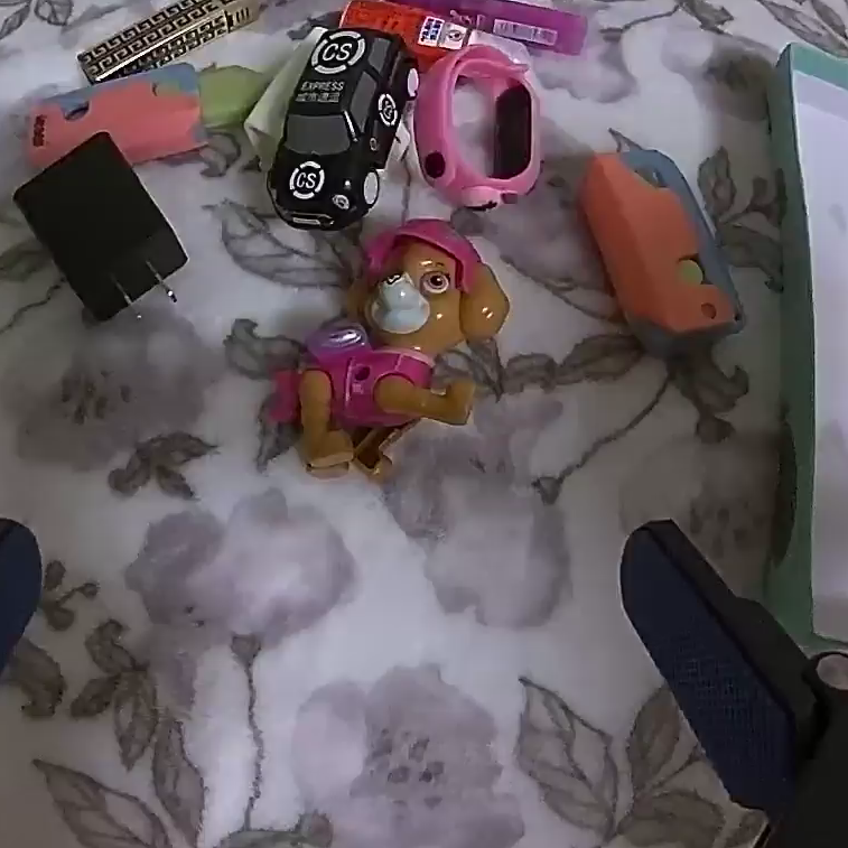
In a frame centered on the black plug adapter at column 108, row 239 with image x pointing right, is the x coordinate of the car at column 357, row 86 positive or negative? positive
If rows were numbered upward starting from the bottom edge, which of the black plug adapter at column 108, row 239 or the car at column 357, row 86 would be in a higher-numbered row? the car
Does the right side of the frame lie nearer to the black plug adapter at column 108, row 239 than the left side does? no
